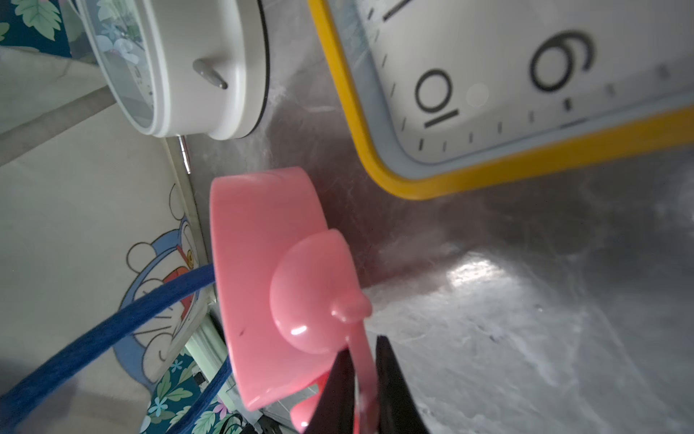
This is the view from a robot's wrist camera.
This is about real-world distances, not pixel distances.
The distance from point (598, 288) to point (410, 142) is 0.079 m.
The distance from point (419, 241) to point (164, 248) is 0.237 m.
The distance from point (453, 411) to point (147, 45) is 0.236 m.
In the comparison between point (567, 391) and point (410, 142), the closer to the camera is point (410, 142).
